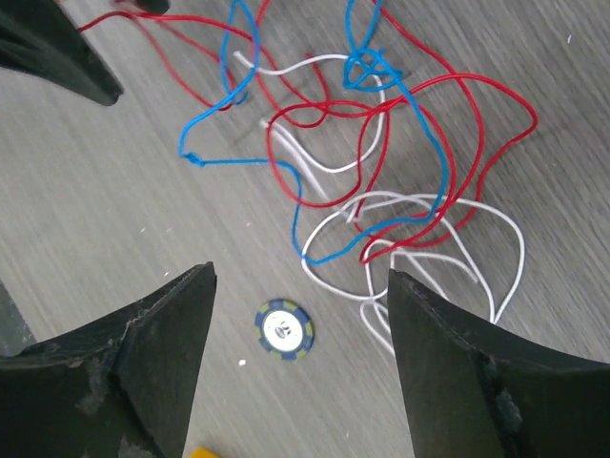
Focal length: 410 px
<question>What is the true 3D distance from pixel (x=309, y=100) to pixel (x=509, y=338)? I need it in inches.</question>
<answer>6.8</answer>
<question>Going by depth from the camera, is the small round chip the nearer one relative to pixel (x=70, y=56)?</question>
<answer>No</answer>
